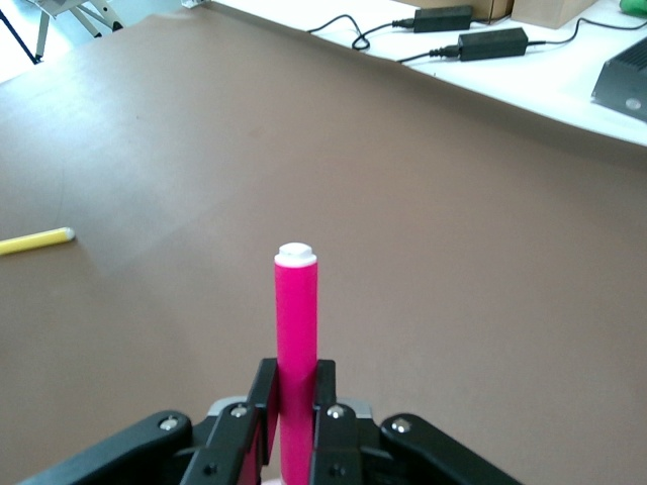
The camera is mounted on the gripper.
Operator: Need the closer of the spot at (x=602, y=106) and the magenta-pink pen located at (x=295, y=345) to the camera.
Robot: the magenta-pink pen located at (x=295, y=345)
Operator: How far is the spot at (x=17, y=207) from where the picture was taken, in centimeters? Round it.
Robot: 57 cm
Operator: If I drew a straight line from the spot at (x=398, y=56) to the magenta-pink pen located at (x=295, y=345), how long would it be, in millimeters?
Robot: 700 mm
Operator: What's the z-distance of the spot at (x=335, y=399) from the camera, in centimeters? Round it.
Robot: 13 cm
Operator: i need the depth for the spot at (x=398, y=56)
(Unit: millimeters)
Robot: 707 mm
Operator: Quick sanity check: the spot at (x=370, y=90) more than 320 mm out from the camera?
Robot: yep
